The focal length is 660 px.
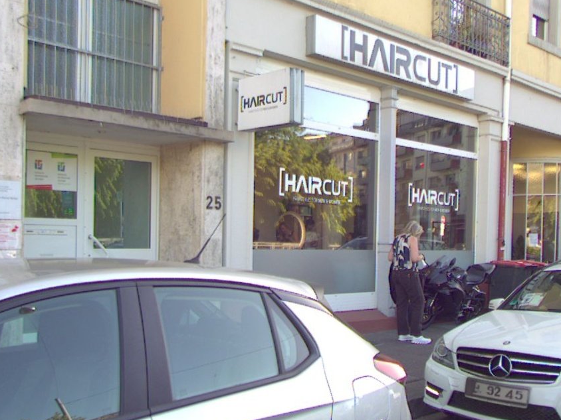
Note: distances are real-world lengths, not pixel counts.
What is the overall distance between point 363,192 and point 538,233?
716cm

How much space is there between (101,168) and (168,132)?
2.38m

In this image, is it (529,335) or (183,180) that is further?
(183,180)

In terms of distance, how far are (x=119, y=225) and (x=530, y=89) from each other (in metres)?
8.64

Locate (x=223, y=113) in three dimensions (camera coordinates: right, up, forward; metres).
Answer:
(-0.69, 1.11, 7.90)

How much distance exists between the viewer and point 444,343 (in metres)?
5.82

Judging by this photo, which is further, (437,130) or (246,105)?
(437,130)

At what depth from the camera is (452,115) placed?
11807 mm

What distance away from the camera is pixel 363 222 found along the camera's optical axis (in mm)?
10401

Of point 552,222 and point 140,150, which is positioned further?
point 552,222

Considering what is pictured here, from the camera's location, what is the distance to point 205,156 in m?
7.72

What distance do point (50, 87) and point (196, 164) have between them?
1.83m

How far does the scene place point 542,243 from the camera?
17729 mm

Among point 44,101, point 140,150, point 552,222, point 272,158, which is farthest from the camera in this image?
point 552,222

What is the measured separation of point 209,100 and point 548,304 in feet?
13.8

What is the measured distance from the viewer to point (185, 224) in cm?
793

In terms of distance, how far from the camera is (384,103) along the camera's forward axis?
10.4 metres

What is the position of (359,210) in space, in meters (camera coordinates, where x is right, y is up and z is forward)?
(1.20, 0.00, 10.19)

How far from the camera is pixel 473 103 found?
475 inches

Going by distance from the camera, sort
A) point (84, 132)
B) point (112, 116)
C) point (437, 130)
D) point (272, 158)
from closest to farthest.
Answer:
1. point (112, 116)
2. point (84, 132)
3. point (437, 130)
4. point (272, 158)

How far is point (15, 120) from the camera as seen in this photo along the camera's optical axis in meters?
6.12

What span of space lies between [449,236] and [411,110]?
4.13 metres

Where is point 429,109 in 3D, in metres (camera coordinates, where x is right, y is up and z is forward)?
(2.47, 1.61, 11.32)
